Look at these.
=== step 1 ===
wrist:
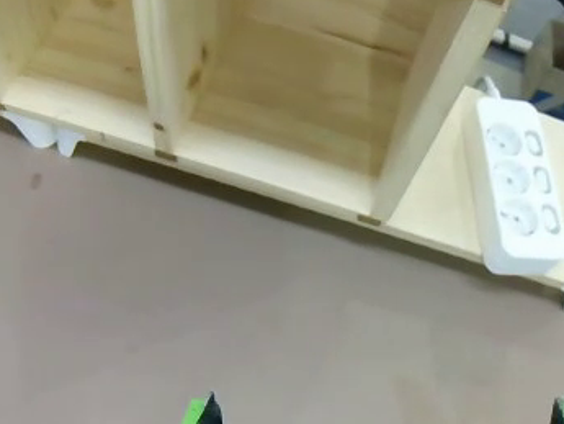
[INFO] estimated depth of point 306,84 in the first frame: 0.57 m.
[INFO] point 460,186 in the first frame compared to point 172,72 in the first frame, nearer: Point 172,72 in the first frame.
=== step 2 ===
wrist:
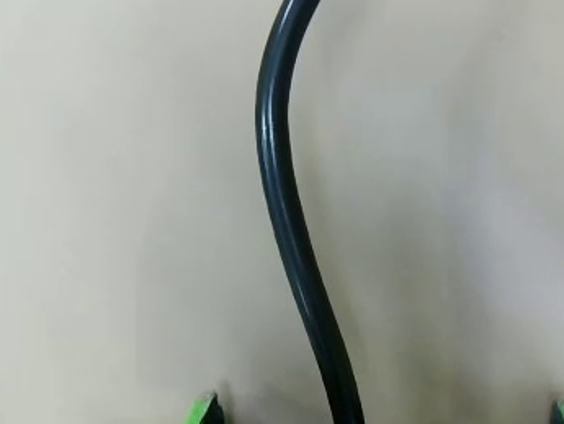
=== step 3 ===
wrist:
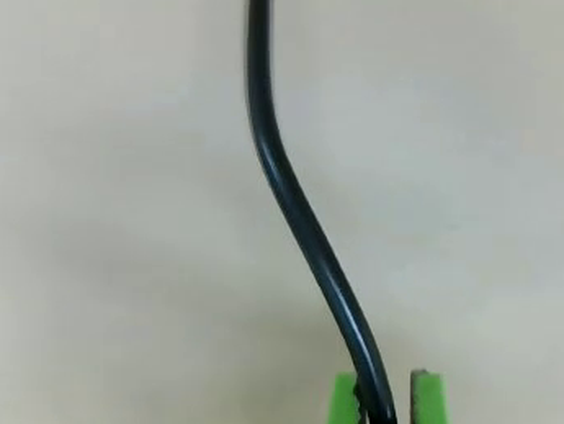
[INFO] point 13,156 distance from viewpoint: 0.23 m.
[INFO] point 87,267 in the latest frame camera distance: 0.23 m.
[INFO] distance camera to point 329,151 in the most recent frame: 0.23 m.
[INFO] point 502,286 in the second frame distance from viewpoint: 0.14 m.
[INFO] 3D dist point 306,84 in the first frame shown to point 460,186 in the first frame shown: 0.18 m.
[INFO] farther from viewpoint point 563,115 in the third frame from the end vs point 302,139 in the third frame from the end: Point 563,115 in the third frame from the end.
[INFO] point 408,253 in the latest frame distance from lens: 0.23 m.
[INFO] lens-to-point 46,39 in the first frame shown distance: 0.57 m.
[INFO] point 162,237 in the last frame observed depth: 0.23 m.
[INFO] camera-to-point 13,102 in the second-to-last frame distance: 0.17 m.
